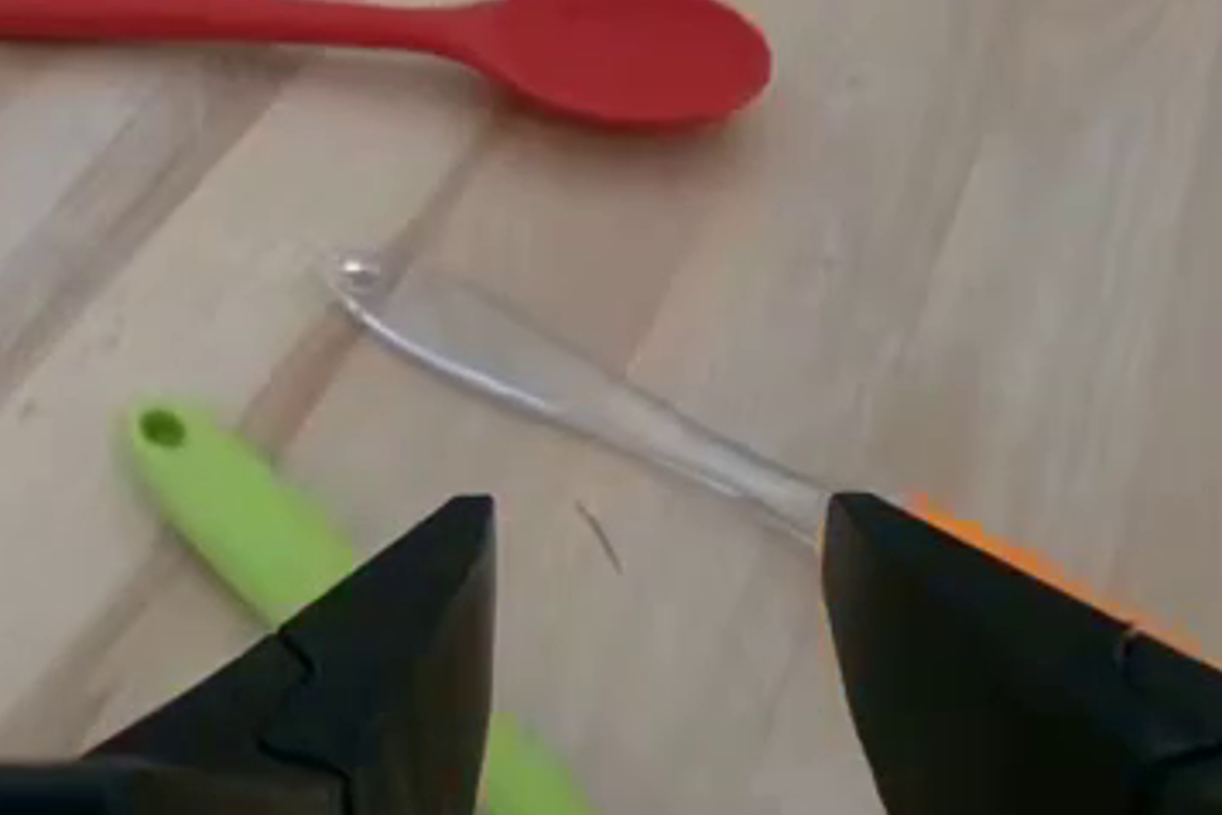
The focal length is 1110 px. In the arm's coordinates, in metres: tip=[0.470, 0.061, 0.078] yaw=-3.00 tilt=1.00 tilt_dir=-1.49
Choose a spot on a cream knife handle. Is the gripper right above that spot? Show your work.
Cream knife handle: pixel (443, 323)
Spot straight below the gripper: (568, 754)
Error right in the picture ≈ -0.024 m
Error up in the picture ≈ 0.077 m
Picture right, in the arm's axes = (cos(yaw), sin(yaw)) = (cos(-3.00), sin(-3.00)) = (-0.990, -0.141)
Picture up, in the arm's axes = (-sin(yaw), cos(yaw)) = (0.141, -0.990)
Move = error right · picture right + error up · picture up = -0.024 · (-0.990, -0.141) + 0.077 · (0.141, -0.990) = (0.035, -0.073) m
New position = tip + move = (0.470, 0.061) + (0.035, -0.073) = (0.505, -0.012) m
Distance to move = √(0.035² + (-0.073)²) = 0.081 m
Lined up (within 0.02 m)? 0.081 ≥ 0.02, so no
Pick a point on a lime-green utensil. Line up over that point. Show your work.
Lime-green utensil: pixel (244, 515)
Spot straight below the gripper: (568, 754)
Error right in the picture ≈ -0.054 m
Error up in the picture ≈ 0.033 m
Picture right, in the arm's axes = (cos(yaw), sin(yaw)) = (cos(-3.00), sin(-3.00)) = (-0.990, -0.141)
Picture up, in the arm's axes = (-sin(yaw), cos(yaw)) = (0.141, -0.990)
Move = error right · picture right + error up · picture up = -0.054 · (-0.990, -0.141) + 0.033 · (0.141, -0.990) = (0.058, -0.025) m
New position = tip + move = (0.470, 0.061) + (0.058, -0.025) = (0.528, 0.036) m
Distance to move = √(0.058² + (-0.025)²) = 0.063 m
Lined up before the move (within 0.02 m)? 0.063 ≥ 0.02, so no
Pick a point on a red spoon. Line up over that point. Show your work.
Red spoon: pixel (617, 49)
Spot straight below the gripper: (568, 754)
Error right in the picture ≈ 0.008 m
Error up in the picture ≈ 0.140 m
Picture right, in the arm's axes = (cos(yaw), sin(yaw)) = (cos(-3.00), sin(-3.00)) = (-0.990, -0.141)
Picture up, in the arm's axes = (-sin(yaw), cos(yaw)) = (0.141, -0.990)
Move = error right · picture right + error up · picture up = 0.008 · (-0.990, -0.141) + 0.140 · (0.141, -0.990) = (0.012, -0.140) m
New position = tip + move = (0.470, 0.061) + (0.012, -0.140) = (0.482, -0.079) m
Distance to move = √(0.012² + (-0.140)²) = 0.141 m
Lined up before the move (within 0.02 m)? 0.141 ≥ 0.02, so no
